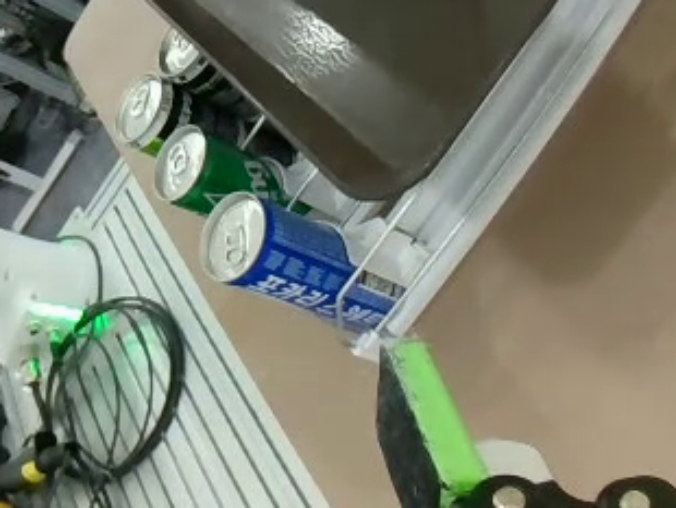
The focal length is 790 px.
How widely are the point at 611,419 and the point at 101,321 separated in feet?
2.364

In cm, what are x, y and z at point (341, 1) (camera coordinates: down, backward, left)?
(-13.5, -41.0, -0.4)

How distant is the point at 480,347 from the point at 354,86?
0.186 m

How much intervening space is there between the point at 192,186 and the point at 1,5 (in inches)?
104.68

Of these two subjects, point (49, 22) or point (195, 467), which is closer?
point (195, 467)

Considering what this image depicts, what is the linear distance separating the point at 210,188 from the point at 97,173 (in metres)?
2.270

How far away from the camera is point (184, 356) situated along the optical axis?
883 millimetres

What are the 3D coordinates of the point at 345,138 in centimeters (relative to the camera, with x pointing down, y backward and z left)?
(-5.5, -37.6, -0.4)

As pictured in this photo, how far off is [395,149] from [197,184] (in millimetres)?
161

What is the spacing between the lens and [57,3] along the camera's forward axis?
2.498 meters

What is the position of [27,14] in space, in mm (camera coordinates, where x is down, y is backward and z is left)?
(-893, -2702, 1154)

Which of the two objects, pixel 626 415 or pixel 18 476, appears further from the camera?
pixel 18 476

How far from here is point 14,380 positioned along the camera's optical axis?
3.503 feet

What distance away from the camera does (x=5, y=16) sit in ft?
8.896

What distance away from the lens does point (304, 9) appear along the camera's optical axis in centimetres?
42.8

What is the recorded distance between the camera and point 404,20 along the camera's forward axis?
37.4 centimetres

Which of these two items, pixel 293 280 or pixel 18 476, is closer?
pixel 293 280

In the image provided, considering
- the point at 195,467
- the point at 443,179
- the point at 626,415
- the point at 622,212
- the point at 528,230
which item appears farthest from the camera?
the point at 195,467

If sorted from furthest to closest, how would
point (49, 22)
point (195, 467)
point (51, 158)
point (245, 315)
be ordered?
point (51, 158) → point (49, 22) → point (195, 467) → point (245, 315)

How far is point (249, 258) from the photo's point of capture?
422 millimetres

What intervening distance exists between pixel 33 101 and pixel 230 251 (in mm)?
3070

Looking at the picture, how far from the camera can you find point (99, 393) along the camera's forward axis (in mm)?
954

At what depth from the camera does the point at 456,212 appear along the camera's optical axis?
1.660 ft
